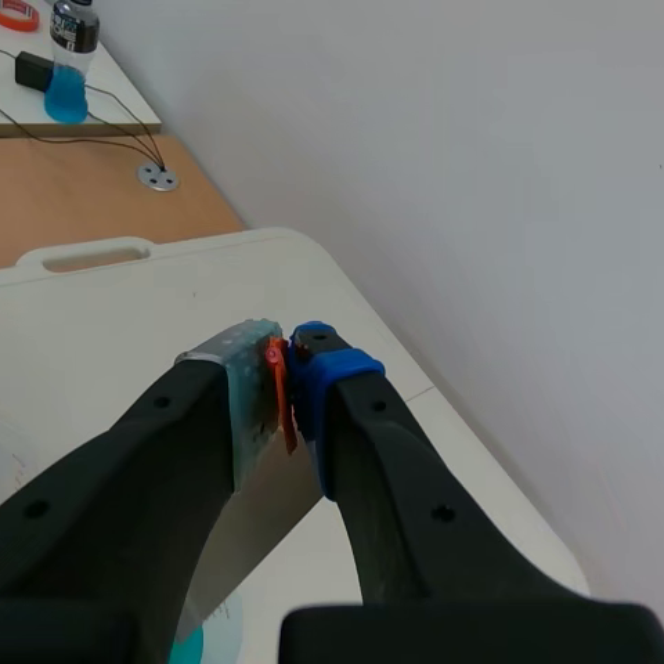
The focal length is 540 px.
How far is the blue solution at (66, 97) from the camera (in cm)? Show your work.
True size ≈ 8.8 cm
Endpoints: (66, 67), (66, 122)
Apparent size = 122 - 67 = 55 px
Distance = focal length · true size / apparent size = 540 · 8.8 / 55 = 86.4 cm
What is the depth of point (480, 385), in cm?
73.9
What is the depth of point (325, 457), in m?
0.107
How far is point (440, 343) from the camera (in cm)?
76.5
